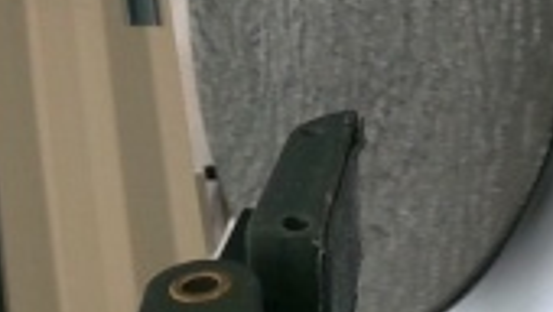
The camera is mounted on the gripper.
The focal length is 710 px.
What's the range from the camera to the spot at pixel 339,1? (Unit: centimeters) About 20.5 cm.
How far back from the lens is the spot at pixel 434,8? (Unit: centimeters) About 16.4 cm.
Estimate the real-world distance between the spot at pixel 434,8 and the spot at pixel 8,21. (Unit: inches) About 49.0 in.
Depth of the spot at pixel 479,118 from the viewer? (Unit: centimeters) About 14.8 cm.
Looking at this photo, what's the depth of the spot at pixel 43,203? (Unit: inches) About 49.1 in.
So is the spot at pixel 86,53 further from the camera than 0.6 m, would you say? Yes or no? Yes.
